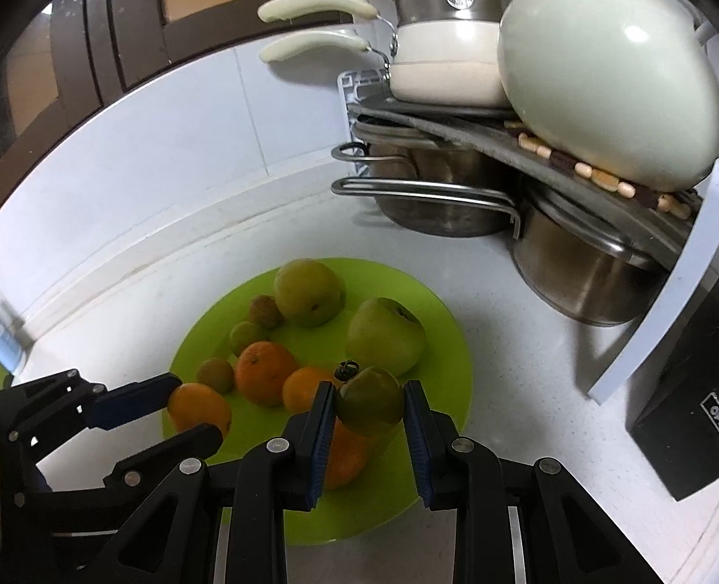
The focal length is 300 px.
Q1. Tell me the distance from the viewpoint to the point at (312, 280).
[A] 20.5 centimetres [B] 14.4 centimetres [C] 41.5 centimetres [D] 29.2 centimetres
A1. A

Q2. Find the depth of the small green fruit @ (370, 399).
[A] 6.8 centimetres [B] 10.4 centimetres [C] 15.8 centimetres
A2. B

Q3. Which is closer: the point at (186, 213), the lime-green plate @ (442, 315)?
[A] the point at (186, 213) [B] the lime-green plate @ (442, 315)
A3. B

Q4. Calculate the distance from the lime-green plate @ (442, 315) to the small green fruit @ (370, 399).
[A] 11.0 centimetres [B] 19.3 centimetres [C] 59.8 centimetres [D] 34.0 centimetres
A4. A

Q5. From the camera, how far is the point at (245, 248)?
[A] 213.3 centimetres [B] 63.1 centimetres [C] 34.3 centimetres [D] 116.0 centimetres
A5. C

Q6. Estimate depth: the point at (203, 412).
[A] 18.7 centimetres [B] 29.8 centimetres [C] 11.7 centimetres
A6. C

